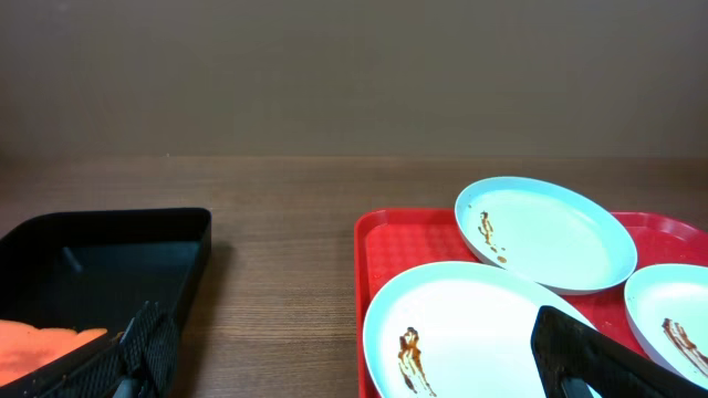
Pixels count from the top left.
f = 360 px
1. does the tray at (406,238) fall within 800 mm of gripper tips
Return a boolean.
true
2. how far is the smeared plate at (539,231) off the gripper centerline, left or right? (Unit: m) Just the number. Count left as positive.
-0.21
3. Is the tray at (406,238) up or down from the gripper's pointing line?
down
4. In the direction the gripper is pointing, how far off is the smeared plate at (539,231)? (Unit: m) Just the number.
0.29
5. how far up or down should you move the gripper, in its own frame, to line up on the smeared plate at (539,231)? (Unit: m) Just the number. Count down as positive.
0.14
